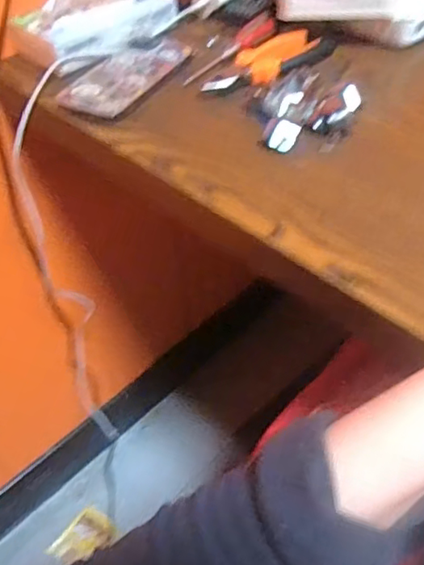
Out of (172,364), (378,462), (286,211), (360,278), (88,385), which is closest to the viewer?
(378,462)

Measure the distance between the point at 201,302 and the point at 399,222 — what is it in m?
0.73

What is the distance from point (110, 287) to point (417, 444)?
2.465 ft

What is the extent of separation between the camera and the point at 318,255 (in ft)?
1.31

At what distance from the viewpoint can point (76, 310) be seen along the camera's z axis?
82.5cm

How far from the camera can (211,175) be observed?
463mm

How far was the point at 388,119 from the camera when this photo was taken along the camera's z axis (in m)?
0.50

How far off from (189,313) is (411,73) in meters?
0.67

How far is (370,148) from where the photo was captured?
0.47 metres

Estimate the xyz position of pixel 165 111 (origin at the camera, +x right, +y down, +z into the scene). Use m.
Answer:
(-0.041, -0.150, 0.519)

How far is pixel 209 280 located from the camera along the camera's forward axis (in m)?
1.12

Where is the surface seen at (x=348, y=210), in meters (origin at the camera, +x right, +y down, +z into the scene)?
(0.101, -0.053, 0.432)

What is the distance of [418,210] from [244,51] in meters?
0.25

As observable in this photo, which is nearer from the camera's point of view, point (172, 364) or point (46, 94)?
point (46, 94)

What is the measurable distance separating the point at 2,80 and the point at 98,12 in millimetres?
115

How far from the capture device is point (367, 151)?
473 mm

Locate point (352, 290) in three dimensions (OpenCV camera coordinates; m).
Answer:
(0.090, 0.005, 0.375)

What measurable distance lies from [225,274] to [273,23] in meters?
0.61

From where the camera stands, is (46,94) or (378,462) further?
(46,94)

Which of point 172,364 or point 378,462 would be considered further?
point 172,364

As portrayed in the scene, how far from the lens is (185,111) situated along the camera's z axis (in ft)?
1.70

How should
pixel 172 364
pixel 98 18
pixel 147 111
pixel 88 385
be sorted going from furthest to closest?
pixel 172 364 > pixel 88 385 > pixel 98 18 > pixel 147 111

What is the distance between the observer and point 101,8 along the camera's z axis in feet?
1.89
